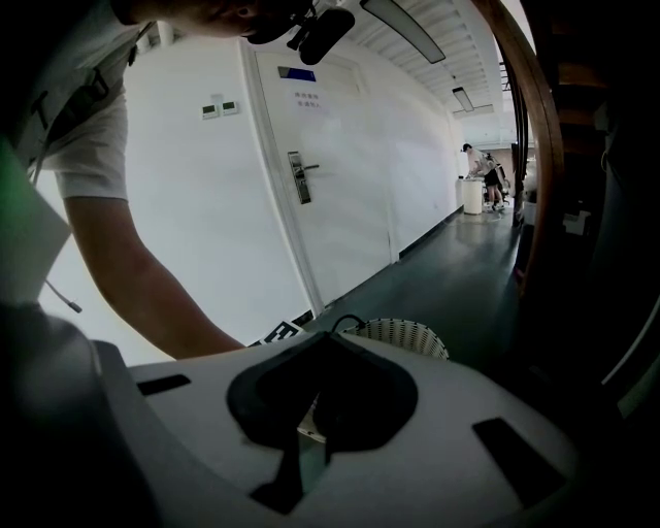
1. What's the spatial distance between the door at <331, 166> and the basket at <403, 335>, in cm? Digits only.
107.1
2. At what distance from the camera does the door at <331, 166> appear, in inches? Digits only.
38.8
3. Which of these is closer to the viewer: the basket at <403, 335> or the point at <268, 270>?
basket at <403, 335>
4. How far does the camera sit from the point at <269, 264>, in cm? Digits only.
89.3
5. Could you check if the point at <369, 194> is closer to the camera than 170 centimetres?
Yes.
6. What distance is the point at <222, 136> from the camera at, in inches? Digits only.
23.4
